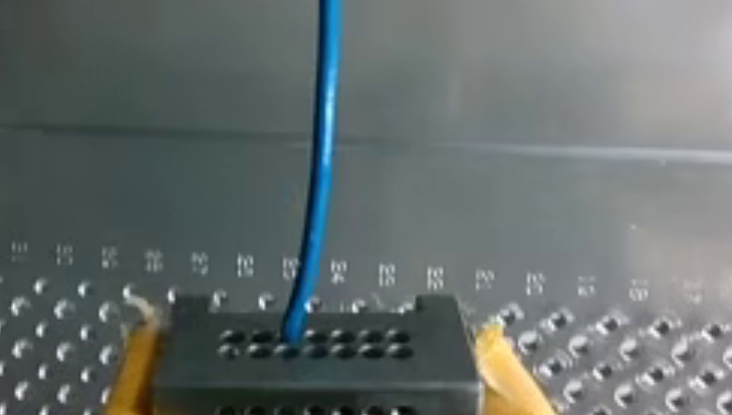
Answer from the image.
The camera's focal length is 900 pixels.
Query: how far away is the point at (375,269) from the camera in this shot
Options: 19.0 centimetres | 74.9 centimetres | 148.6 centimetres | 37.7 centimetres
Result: 37.7 centimetres
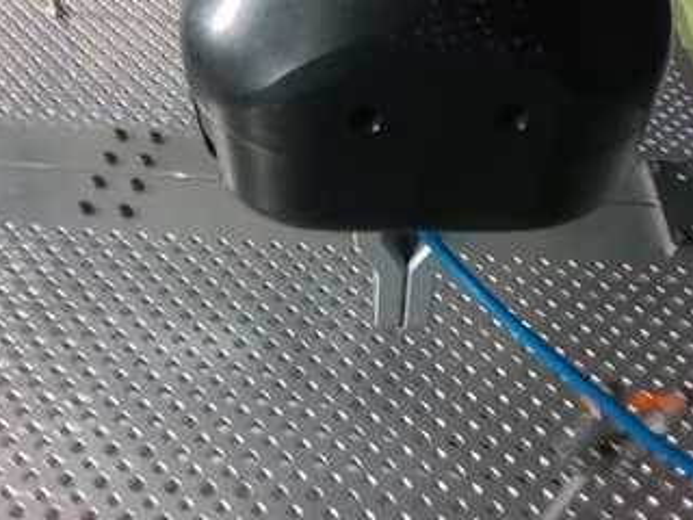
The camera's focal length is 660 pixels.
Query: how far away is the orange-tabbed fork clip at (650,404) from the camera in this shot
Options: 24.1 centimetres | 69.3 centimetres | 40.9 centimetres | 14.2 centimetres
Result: 40.9 centimetres
